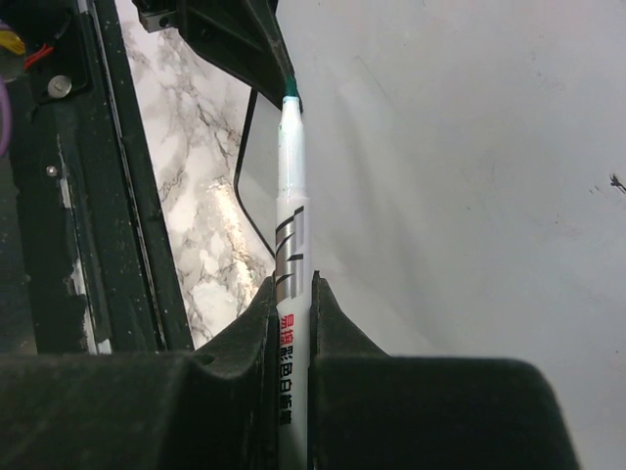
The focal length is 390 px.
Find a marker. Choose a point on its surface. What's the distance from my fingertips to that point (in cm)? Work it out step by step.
Where the fingertips would meet: pixel (299, 288), depth ≈ 14.9 cm
Marker: pixel (294, 274), depth ≈ 11.2 cm
Forward = object depth - fingertip depth = 11.2 - 14.9 = -3.7 cm
Right of the fingertips ≈ 0.0 cm
Down from the fingertips ≈ -0.9 cm
Straight-line distance = √(forward² + right² + down²) = √((-3.7)² + 0.0² + (-0.9)²) = 3.8 cm
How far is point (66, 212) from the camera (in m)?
0.410
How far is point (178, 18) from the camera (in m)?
0.209
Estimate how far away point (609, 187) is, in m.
0.107
